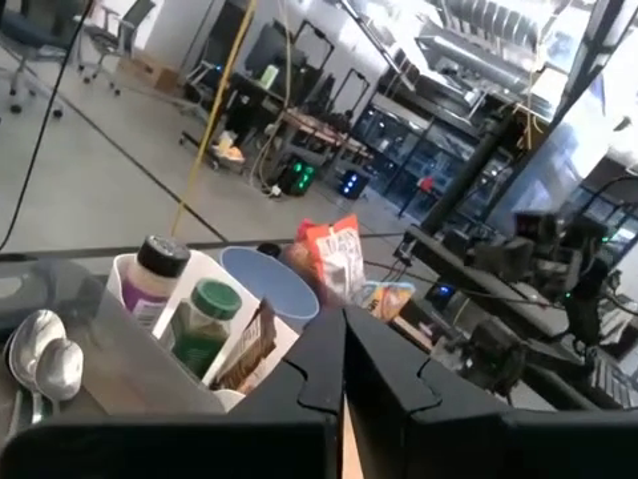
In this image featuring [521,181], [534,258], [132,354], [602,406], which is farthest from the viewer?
[521,181]

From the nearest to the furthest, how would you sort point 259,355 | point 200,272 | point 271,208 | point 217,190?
point 259,355
point 200,272
point 217,190
point 271,208

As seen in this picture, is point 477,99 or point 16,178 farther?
point 477,99

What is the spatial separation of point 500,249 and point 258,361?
0.442 m

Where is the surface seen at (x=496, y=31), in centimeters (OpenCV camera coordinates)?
(180.6, -212.3, 448.4)

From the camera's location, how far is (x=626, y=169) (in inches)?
180.81

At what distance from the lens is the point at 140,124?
4354 mm

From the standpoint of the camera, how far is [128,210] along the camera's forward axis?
103.12 inches

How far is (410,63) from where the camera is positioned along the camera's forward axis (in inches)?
198.49

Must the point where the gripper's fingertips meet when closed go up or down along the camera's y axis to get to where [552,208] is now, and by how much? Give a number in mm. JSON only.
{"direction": "up", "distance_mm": 122}

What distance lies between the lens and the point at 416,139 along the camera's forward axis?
5.241 meters

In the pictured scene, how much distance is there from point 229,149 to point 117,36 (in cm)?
190.5

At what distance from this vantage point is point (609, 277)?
677mm

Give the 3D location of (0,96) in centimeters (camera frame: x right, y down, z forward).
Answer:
(-227.4, -102.1, 294.6)

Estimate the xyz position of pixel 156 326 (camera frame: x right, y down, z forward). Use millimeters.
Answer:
(-161, 86, 416)

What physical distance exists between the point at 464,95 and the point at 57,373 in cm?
548.0

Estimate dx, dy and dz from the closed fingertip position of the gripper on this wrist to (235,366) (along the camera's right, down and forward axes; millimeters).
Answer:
(-74, 86, 245)

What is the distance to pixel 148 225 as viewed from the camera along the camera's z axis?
260.9 cm

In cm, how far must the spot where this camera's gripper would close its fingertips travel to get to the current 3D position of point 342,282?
55.1

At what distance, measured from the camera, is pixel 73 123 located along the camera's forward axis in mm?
3371

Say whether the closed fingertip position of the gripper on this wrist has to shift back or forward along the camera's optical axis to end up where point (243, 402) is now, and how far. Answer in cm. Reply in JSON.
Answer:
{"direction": "back", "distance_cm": 4.9}

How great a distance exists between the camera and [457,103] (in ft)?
16.940

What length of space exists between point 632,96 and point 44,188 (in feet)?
15.648

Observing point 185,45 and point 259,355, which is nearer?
point 259,355

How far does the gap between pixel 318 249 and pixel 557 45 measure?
4695 millimetres

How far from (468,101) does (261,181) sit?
259.9 centimetres
